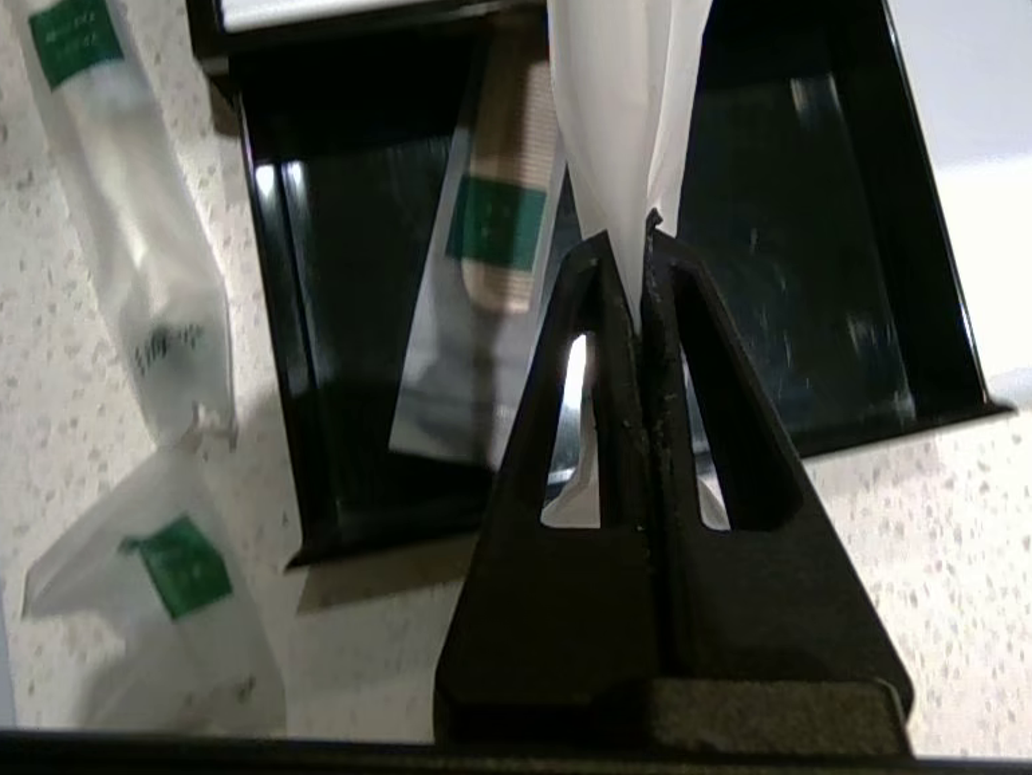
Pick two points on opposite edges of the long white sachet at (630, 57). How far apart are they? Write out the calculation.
Physical size: about 2.3 cm
Edges: (551, 60), (700, 55)
Apparent size = sqrt((700 - 551)^2 + (60 - 55)^2) = 149 px
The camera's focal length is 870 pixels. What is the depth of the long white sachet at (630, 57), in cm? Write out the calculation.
Depth = focal length * physical size / apparent size = 870 * 2.3 / 149 = 13.4 cm
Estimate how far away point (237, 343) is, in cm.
28.8
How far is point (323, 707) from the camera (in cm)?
26.7
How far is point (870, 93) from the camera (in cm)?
28.6
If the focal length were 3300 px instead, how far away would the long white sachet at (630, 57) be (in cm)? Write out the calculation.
Depth = focal length * physical size / apparent size = 3300 * 2.3 / 149 = 50.9 cm
